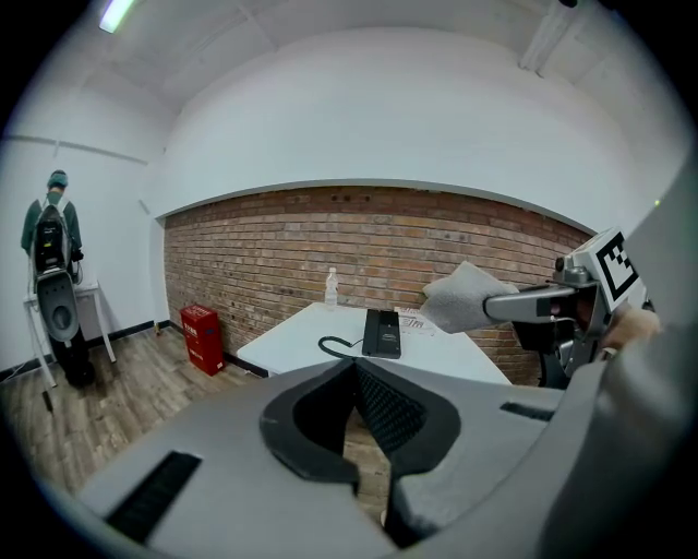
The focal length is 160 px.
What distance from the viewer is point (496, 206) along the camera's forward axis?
71.0 cm

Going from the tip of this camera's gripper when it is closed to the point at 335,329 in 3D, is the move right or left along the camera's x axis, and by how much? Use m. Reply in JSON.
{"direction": "left", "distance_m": 0.071}

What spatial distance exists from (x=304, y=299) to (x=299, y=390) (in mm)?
994

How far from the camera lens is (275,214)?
99.7cm

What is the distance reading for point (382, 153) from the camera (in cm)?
68.6

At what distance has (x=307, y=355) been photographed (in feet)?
1.52

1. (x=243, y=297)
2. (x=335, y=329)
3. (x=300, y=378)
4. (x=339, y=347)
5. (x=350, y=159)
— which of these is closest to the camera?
(x=300, y=378)

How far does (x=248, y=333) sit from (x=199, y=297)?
0.73m

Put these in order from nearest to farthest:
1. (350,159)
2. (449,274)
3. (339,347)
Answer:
(339,347)
(350,159)
(449,274)

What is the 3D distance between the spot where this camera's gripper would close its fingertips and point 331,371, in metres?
0.03

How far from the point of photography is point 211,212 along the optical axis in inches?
44.69

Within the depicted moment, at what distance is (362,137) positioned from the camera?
2.267 ft

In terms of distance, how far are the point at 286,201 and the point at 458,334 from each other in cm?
121.4

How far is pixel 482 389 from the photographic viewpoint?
5.0 cm

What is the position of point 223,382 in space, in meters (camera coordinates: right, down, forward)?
(-1.063, 0.867, 1.032)

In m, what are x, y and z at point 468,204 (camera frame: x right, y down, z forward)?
(0.648, -0.408, 0.750)

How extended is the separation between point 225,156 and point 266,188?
0.55m

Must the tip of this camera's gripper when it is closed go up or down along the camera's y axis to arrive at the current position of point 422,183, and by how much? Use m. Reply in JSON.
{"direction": "up", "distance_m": 0.515}

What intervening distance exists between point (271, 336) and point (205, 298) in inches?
51.56

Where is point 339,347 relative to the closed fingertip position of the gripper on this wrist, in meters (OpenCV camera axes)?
(-0.044, 0.174, 0.408)

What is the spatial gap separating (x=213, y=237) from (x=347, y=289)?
125.2cm

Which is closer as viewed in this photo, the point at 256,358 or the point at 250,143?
the point at 256,358

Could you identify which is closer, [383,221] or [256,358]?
[256,358]

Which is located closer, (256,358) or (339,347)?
(256,358)

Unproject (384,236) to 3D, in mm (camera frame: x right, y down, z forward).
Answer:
(184, -231, 872)

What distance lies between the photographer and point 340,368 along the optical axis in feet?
0.32

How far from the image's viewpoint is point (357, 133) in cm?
69.3
